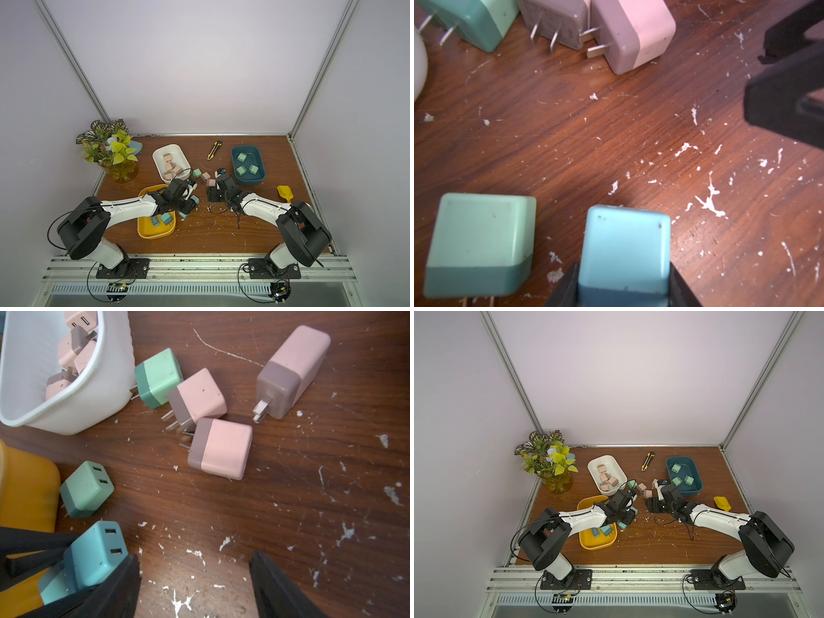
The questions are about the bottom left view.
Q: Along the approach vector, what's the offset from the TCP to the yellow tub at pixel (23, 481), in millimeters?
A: approximately 99 millimeters
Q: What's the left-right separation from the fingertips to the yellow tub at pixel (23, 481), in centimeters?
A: 18.4 centimeters to the left
